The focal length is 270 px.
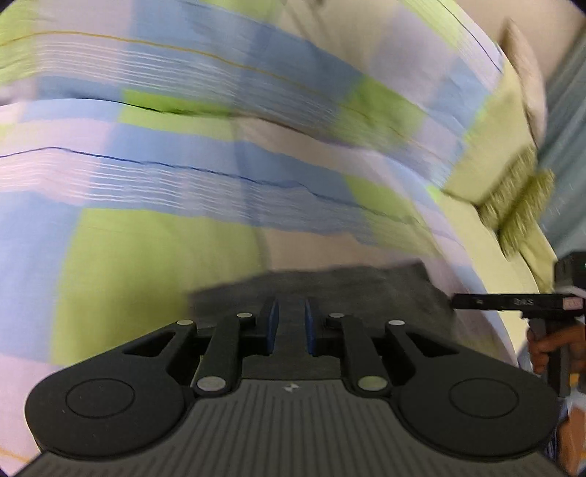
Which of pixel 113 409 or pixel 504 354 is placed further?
pixel 504 354

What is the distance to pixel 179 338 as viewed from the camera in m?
0.080

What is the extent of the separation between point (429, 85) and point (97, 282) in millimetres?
501

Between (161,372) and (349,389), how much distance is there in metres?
0.050

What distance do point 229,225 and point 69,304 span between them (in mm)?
152

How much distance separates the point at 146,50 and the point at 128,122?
0.092m

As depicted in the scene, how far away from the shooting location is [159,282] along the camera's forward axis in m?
0.179

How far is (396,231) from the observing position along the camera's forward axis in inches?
13.83

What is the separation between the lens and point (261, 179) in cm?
30.0

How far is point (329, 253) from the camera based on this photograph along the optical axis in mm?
272

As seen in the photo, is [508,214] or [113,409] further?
[508,214]

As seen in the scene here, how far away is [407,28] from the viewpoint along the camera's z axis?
0.272 meters

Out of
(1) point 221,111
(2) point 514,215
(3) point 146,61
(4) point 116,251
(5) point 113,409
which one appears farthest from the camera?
(2) point 514,215

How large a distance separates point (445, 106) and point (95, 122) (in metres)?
0.543

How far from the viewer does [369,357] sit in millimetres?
73

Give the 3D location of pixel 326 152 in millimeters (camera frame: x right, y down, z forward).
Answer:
(51, -141, 401)

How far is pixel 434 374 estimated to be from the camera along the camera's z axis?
0.198ft

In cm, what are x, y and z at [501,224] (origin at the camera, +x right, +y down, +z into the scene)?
(74.0, -7.3, 76.6)

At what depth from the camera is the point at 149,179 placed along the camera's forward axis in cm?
23.0

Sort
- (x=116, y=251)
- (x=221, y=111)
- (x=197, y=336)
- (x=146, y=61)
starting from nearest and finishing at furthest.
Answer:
(x=197, y=336)
(x=116, y=251)
(x=146, y=61)
(x=221, y=111)

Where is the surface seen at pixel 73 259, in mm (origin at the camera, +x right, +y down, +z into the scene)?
(-159, 11, 151)

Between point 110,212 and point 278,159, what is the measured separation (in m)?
0.213
